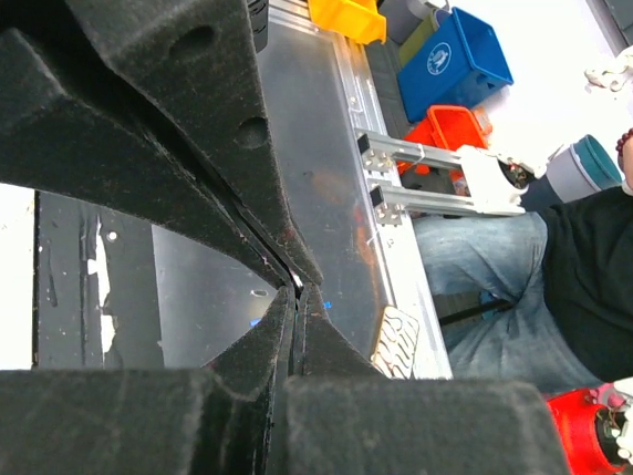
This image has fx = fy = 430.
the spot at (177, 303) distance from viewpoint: 0.528 m
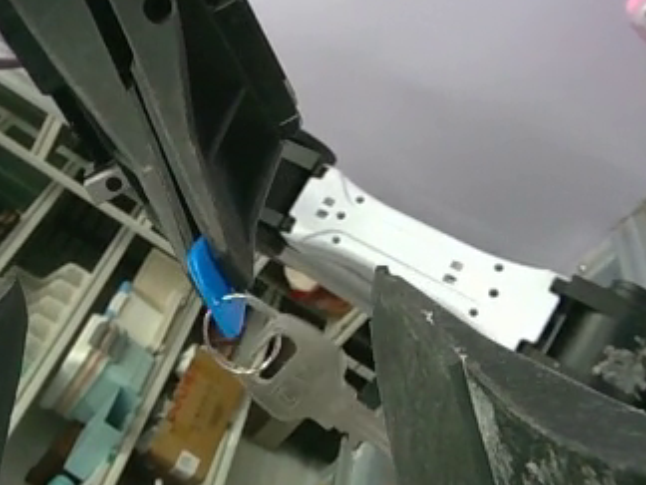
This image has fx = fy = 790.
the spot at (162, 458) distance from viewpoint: 2.352 m
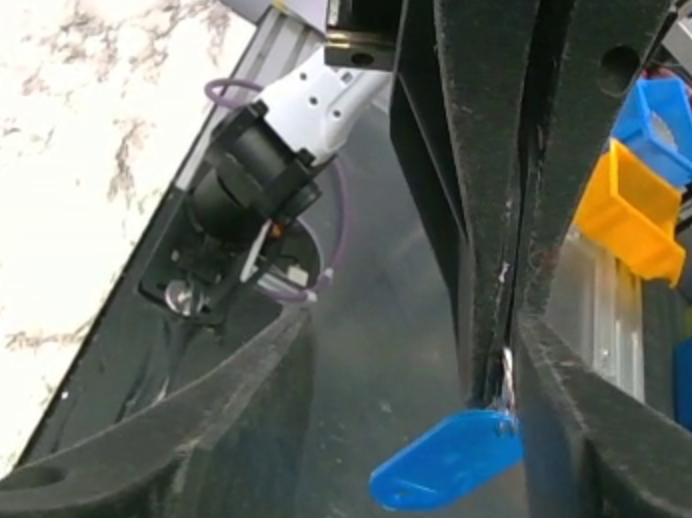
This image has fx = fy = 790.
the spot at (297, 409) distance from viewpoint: 0.138 m
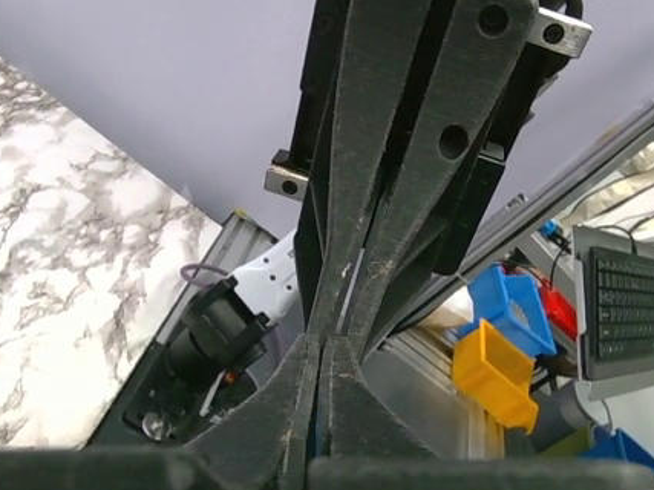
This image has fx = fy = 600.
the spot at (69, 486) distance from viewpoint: 0.032 m
